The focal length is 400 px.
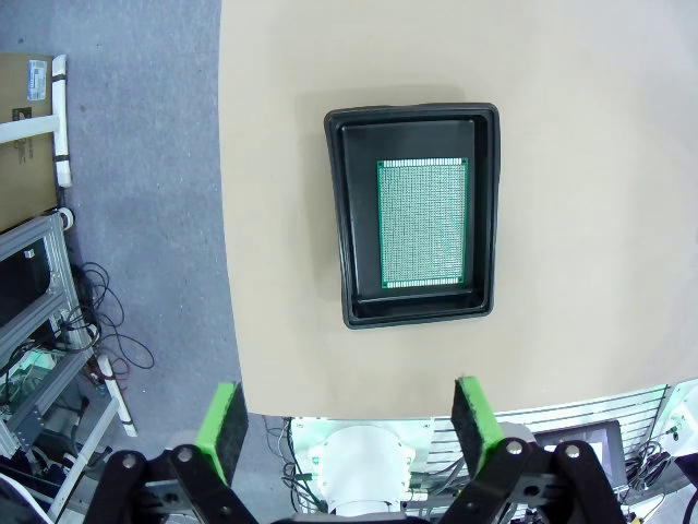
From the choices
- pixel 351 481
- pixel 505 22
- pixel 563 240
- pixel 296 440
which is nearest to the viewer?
pixel 505 22

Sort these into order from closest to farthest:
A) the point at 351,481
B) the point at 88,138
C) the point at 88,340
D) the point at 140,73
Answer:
the point at 351,481, the point at 140,73, the point at 88,138, the point at 88,340

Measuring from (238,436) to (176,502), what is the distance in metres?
0.038

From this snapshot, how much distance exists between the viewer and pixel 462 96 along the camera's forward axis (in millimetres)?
307

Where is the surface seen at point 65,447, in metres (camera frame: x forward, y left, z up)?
(1.379, 1.354, -0.861)

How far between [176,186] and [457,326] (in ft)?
3.713

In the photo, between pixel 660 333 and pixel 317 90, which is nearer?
pixel 317 90

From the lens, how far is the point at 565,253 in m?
0.363

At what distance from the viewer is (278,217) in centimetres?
34.9

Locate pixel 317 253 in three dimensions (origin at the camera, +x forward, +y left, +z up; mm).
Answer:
(363, 29, 12)

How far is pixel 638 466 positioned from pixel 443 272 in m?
0.856

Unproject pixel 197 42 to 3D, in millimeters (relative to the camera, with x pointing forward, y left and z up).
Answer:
(1028, 475, 704)

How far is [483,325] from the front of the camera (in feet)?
1.293

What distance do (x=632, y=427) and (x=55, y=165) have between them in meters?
1.962

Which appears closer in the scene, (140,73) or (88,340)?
(140,73)

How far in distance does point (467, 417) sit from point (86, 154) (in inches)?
59.29

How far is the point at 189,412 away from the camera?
5.337 ft

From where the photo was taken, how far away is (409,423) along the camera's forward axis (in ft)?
2.033

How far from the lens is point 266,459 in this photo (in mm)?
1726

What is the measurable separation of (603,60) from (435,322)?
31.9 cm

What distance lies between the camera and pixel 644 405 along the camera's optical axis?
644 millimetres

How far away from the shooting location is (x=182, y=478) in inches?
3.38
